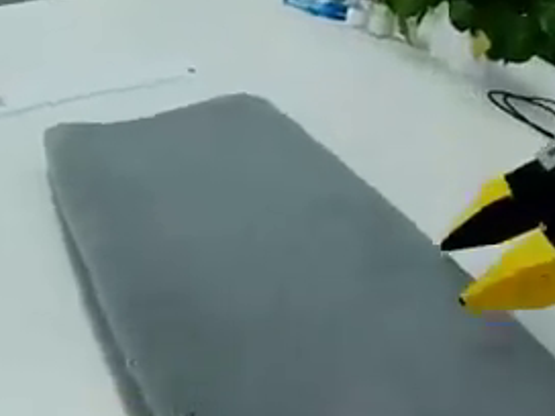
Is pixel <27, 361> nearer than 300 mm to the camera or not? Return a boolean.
True

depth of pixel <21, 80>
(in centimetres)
About 38.9 cm from the camera.

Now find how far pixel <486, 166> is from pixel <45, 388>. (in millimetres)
It's about 422 mm.

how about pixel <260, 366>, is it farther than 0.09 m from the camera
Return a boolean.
True

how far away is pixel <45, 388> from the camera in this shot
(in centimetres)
14.7 cm, roughly.

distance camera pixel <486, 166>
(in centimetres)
Close to 40.8 cm.

